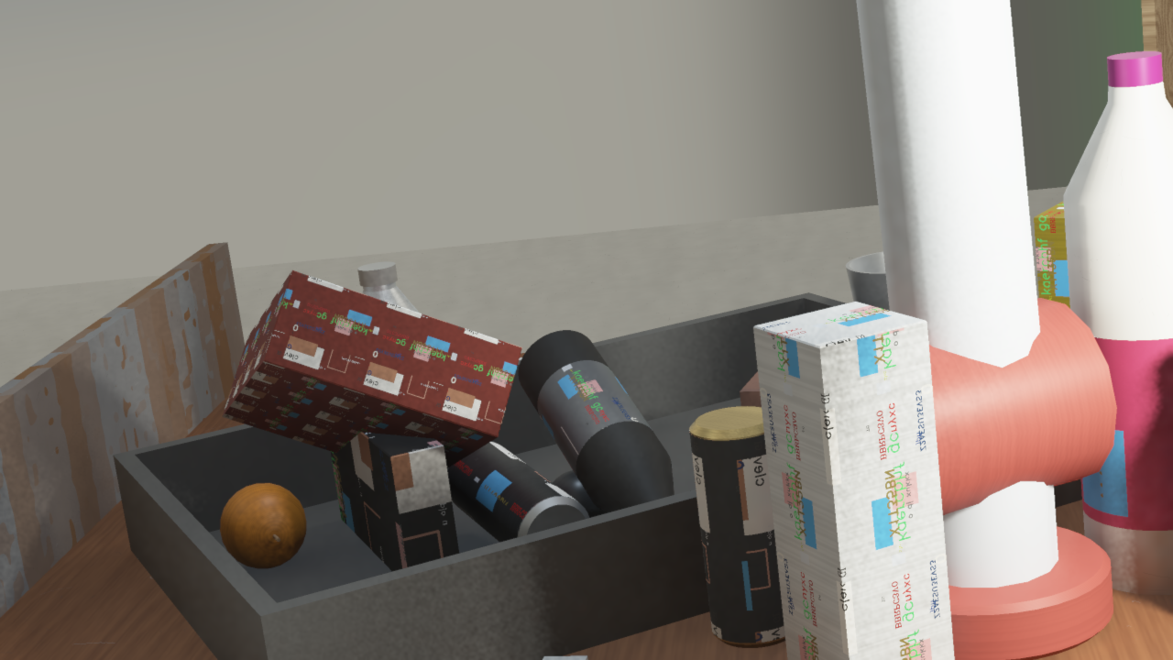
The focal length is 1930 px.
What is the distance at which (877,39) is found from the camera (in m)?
1.04

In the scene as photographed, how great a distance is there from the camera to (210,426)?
1754 millimetres

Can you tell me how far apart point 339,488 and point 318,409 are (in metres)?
0.15

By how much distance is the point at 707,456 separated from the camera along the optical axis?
1104 millimetres

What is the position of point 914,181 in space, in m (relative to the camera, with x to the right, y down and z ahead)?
(0.177, -0.080, 1.043)

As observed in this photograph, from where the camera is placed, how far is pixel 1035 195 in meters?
5.61

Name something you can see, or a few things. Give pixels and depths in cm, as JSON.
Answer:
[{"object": "can", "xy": [737, 527], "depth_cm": 110.7}]

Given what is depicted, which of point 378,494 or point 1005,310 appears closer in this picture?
point 1005,310

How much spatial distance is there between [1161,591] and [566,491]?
0.40m

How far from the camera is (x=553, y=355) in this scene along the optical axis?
53.42 inches

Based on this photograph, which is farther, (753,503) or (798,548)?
(753,503)

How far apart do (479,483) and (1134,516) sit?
435 millimetres

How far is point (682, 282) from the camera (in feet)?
16.59

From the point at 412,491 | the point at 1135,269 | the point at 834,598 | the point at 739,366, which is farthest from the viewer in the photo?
the point at 739,366

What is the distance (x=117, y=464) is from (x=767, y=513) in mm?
540

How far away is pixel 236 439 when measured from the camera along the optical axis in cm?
144.7

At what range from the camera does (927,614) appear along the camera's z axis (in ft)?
3.36

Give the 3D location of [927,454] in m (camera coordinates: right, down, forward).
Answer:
(0.178, 0.065, 1.006)
